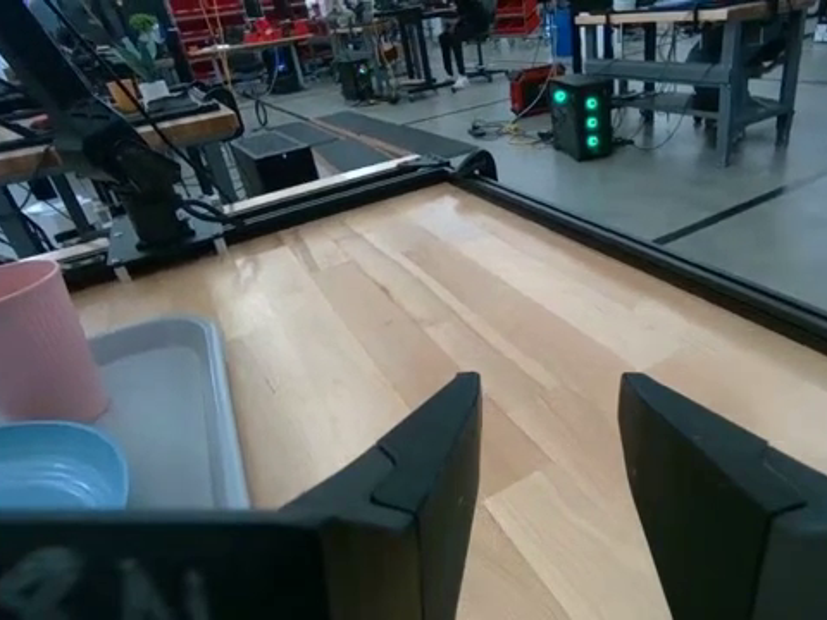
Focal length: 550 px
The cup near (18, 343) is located 38.6 centimetres from the end effector's fingertips.
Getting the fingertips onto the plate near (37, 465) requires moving 29.6 centimetres to the left, 15.5 centimetres down and 18.3 centimetres forward.
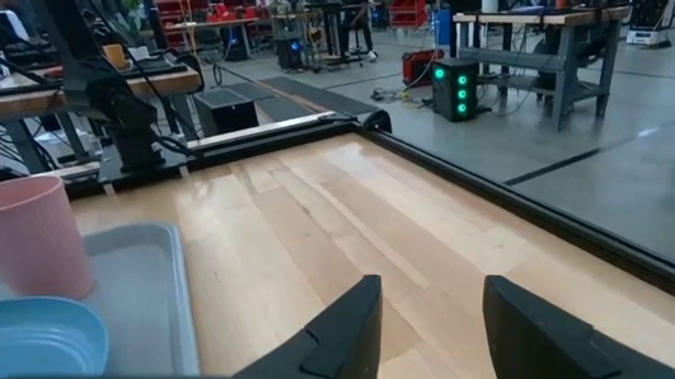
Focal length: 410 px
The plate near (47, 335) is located 37.2 centimetres from the end effector's fingertips.
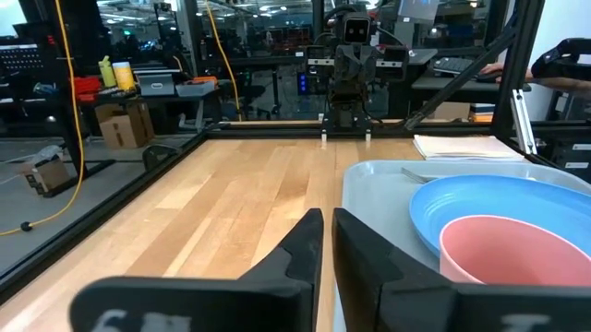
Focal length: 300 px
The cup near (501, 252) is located 18.9 centimetres from the end effector's fingertips.
